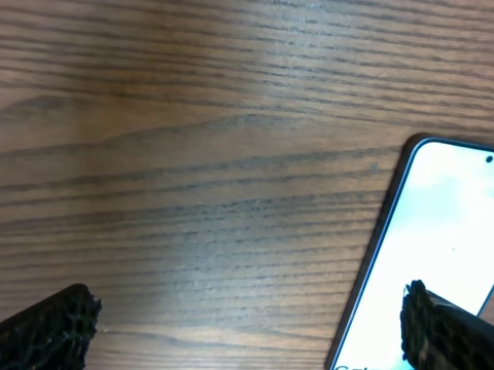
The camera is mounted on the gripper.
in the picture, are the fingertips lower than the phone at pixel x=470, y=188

Yes

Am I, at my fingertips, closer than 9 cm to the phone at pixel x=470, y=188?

No

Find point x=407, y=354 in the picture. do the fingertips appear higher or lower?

Higher

